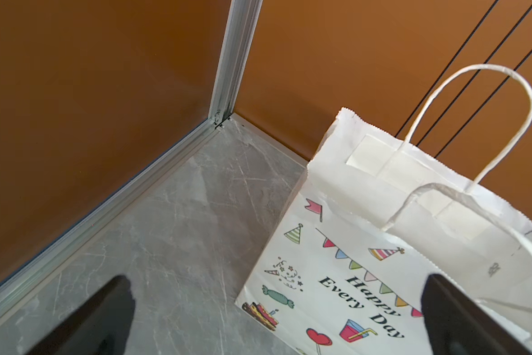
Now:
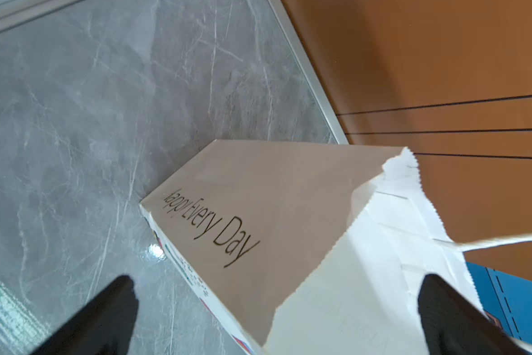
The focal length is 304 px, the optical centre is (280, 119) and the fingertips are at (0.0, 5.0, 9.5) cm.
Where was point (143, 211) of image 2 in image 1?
[239, 309]
